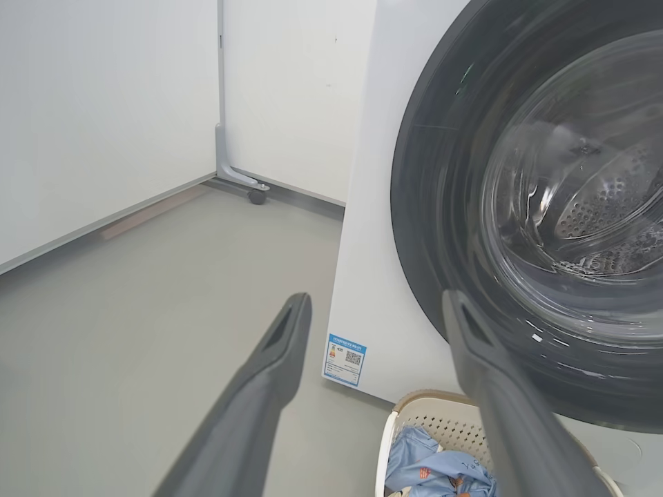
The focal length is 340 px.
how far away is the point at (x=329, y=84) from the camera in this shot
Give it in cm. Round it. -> About 89 centimeters
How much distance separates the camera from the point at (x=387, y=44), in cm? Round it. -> About 29 centimeters
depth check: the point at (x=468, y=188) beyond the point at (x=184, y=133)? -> No
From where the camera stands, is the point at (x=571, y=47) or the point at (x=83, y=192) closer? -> The point at (x=571, y=47)
